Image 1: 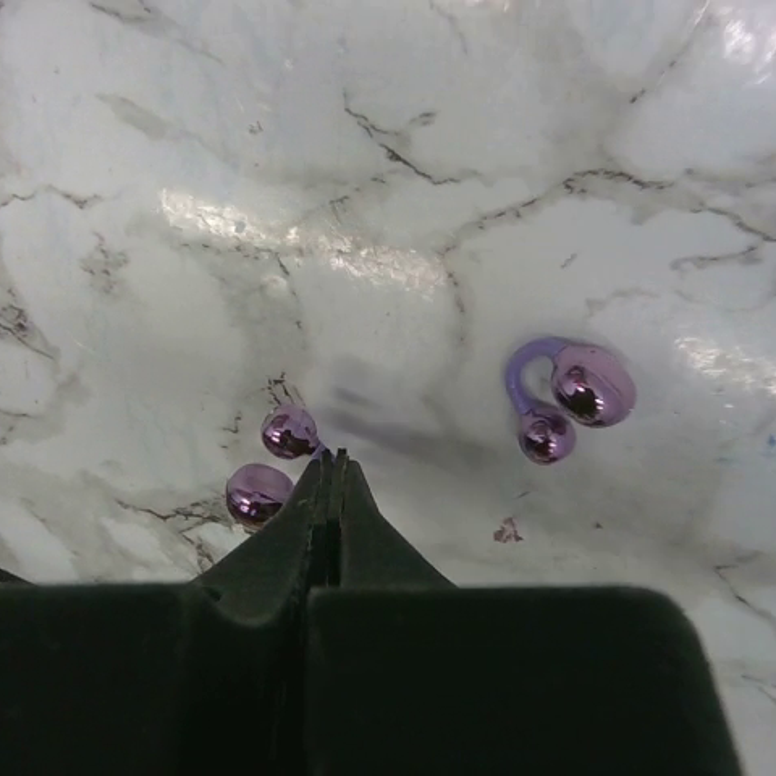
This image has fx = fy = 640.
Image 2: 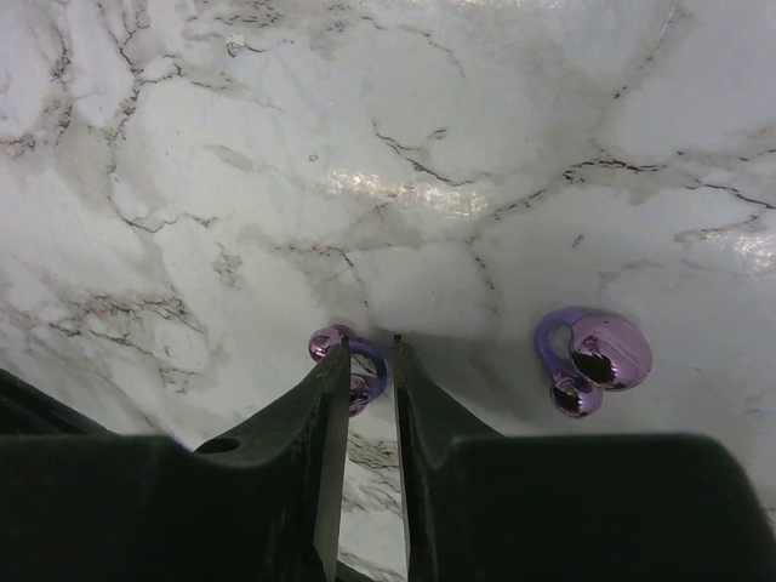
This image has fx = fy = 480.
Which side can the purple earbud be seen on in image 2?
right

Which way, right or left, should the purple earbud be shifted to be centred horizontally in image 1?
left

